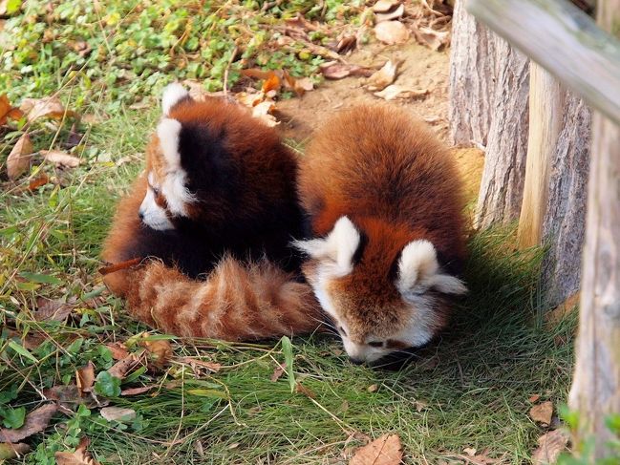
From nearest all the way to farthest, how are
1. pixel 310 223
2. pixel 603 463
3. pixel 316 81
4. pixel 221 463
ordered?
pixel 603 463
pixel 221 463
pixel 310 223
pixel 316 81

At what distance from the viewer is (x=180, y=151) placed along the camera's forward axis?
368 cm

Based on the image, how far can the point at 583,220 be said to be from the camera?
10.9 ft

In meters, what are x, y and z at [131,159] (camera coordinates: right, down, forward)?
(-1.10, -0.45, 4.72)

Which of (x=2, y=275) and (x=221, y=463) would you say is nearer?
(x=221, y=463)

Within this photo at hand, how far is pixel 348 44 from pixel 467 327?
2.66 m

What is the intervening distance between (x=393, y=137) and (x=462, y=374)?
113cm

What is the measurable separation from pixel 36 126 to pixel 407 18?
2705 mm

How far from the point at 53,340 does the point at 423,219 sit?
5.66 ft

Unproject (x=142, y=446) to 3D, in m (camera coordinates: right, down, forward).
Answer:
(-0.68, 0.87, 3.12)

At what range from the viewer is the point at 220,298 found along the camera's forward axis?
350 cm

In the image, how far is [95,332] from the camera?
359 centimetres

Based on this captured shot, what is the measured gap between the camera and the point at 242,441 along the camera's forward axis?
3.14 m

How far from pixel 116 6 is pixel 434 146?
3049mm

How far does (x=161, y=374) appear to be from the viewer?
11.2ft

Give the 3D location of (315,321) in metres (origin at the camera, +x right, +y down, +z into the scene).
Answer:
(0.03, 0.41, 3.58)

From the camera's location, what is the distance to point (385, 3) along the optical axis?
564cm

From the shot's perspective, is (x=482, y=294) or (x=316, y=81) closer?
(x=482, y=294)

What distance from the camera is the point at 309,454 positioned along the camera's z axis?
3.08 metres

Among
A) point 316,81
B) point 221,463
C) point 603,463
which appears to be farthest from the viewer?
point 316,81

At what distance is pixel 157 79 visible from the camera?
17.1ft

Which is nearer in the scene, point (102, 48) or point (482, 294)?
point (482, 294)

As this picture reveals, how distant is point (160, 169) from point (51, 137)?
4.71 ft
